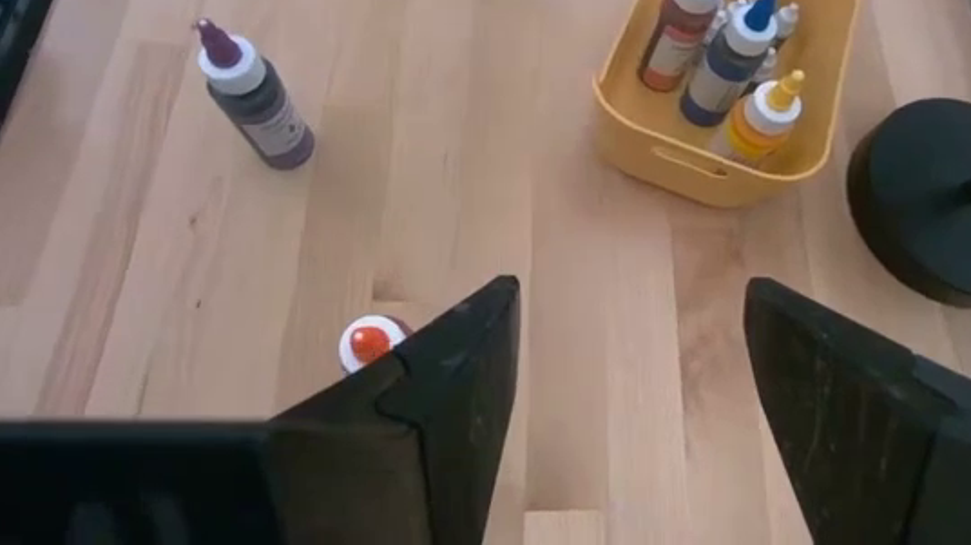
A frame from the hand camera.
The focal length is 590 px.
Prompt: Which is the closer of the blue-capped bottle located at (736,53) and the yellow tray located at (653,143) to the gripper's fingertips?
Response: the yellow tray

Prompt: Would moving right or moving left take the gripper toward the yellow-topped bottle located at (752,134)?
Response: right

